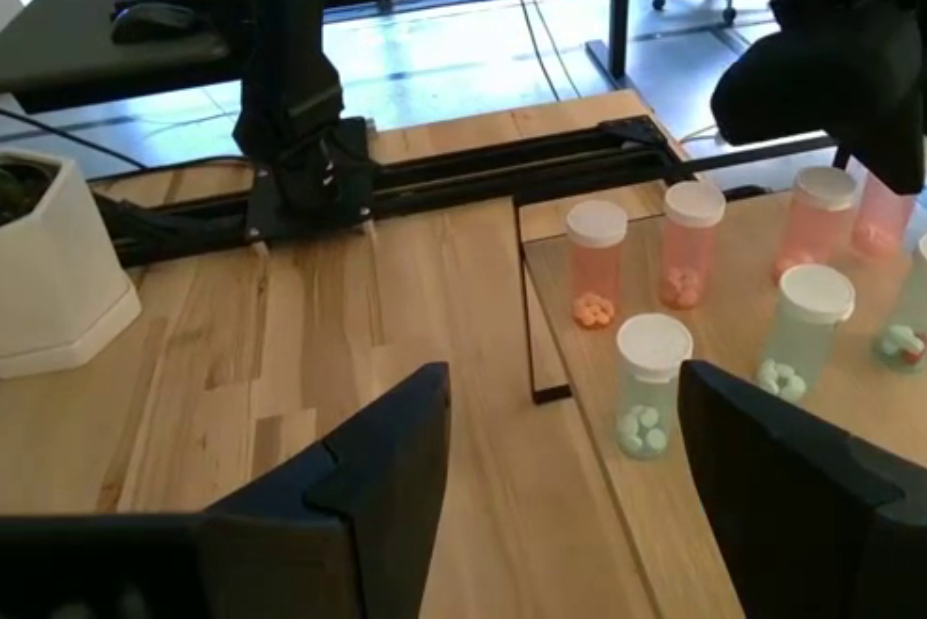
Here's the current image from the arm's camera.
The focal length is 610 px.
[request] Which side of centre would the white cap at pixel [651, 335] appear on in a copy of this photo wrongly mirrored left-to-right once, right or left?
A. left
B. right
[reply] A.
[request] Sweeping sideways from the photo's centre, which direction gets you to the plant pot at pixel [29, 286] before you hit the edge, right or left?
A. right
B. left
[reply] B.
